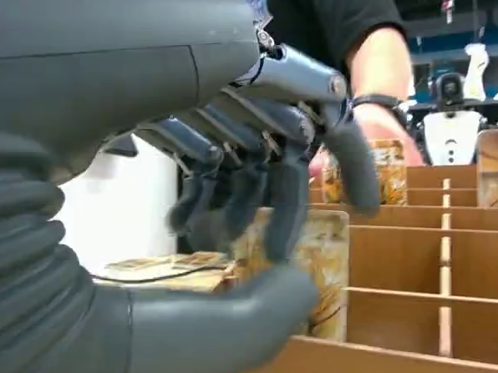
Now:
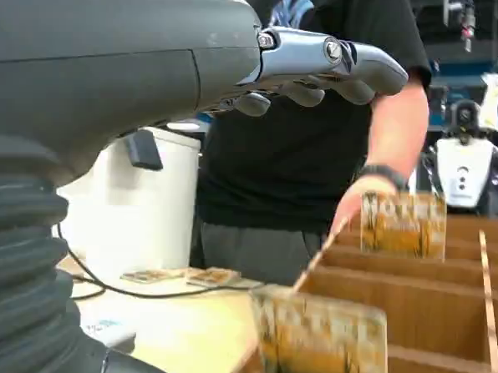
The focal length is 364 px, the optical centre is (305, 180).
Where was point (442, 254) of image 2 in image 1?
[404, 200]
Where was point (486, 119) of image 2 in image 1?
[471, 90]
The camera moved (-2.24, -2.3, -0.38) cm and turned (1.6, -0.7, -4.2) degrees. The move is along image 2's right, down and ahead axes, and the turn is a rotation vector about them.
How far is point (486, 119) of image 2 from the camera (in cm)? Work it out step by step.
Match in image 1: (471, 90)
Lens distortion: small
Without the rotation = (471, 90) rotated by (-1.6, 0.7, 4.2) degrees = (481, 113)
Parallax in y = 113 - 119 = -6 px, too small to triangulate
Depth by eye: about 137.7 cm
